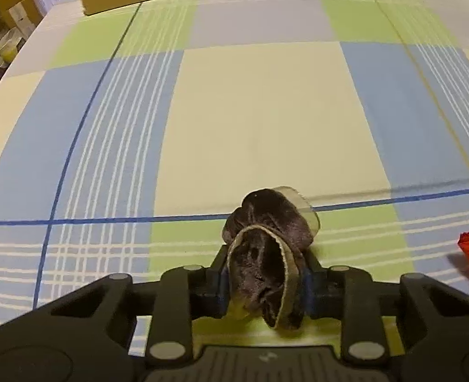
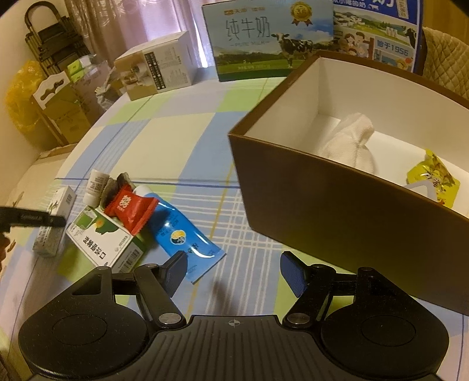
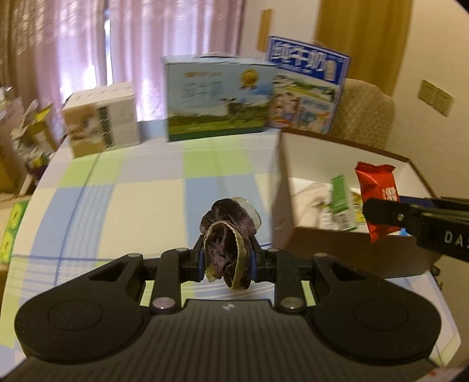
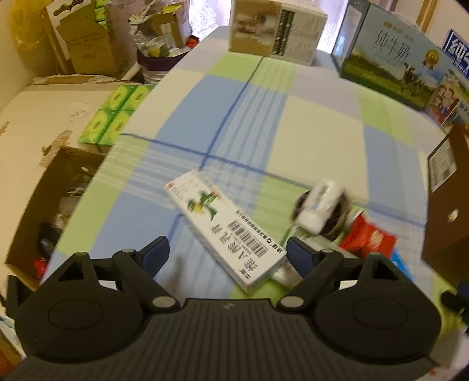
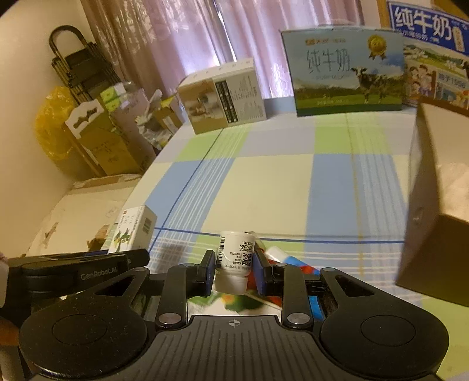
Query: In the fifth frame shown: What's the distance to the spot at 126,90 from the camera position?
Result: 114.0cm.
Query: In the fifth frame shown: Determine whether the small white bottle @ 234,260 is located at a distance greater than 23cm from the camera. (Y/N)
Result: N.
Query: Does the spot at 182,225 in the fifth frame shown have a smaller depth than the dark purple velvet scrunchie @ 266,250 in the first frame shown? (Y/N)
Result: N.
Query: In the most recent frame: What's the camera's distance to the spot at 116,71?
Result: 142.2cm.
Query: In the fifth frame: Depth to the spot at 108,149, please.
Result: 101.6cm.
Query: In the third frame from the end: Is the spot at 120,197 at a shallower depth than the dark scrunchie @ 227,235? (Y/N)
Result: N.
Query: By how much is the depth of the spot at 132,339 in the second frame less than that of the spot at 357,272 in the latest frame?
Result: 16.2cm.
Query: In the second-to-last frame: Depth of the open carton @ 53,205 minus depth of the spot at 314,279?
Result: 35.3cm.
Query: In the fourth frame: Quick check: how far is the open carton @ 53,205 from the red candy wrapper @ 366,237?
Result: 63.3cm.
